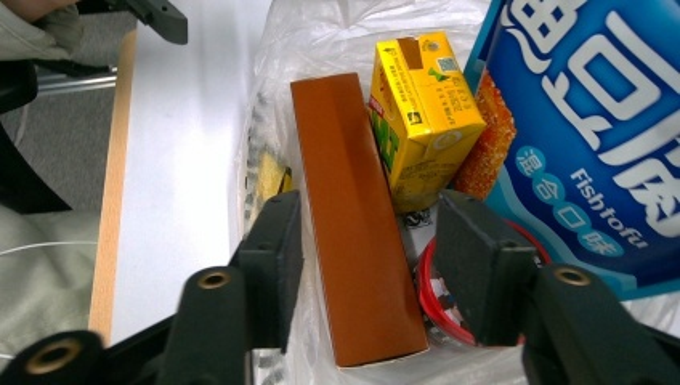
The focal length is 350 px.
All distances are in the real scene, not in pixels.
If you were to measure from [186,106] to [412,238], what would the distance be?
22.2 cm

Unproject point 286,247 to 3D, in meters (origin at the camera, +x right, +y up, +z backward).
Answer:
(-0.012, -0.012, -0.076)

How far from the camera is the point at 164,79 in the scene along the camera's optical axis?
317mm

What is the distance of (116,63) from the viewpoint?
122.8 centimetres

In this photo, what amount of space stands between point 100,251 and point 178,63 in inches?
7.06

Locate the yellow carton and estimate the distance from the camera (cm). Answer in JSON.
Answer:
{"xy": [420, 113], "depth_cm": 16.9}

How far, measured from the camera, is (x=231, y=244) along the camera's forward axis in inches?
9.97

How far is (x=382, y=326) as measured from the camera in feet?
0.58

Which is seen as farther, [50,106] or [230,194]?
[50,106]

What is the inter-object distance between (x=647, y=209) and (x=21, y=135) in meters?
1.50

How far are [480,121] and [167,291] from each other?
224mm

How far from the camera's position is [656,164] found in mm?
120

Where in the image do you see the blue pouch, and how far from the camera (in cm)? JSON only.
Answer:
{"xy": [595, 121], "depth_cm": 13.6}

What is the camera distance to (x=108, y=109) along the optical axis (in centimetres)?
113.7

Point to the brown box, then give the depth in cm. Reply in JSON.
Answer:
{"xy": [353, 217], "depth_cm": 20.2}

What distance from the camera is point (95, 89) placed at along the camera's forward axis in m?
1.17

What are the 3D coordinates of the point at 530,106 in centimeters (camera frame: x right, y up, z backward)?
(8.8, 4.0, -16.0)

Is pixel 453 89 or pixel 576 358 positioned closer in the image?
pixel 576 358

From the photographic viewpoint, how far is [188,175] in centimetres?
27.7

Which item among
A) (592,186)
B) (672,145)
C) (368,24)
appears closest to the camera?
(672,145)
